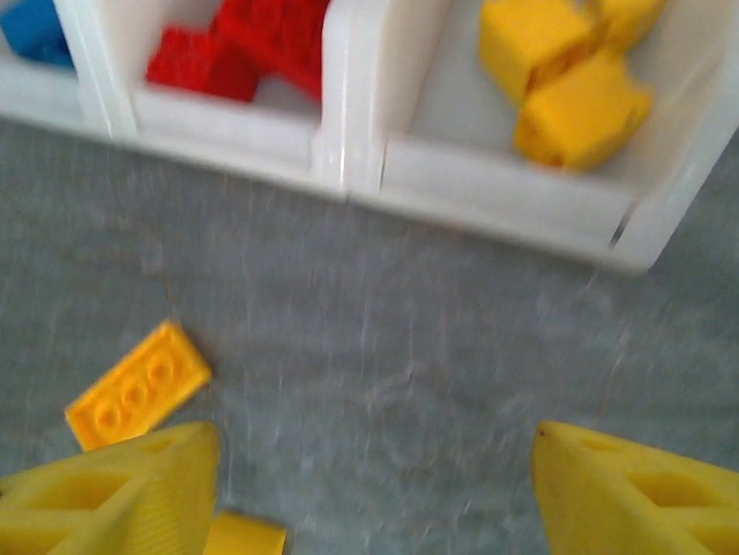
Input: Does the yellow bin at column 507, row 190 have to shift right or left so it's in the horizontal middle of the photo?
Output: Left
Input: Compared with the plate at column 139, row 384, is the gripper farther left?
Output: Nope
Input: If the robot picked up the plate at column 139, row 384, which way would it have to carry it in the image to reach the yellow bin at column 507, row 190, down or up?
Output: Up
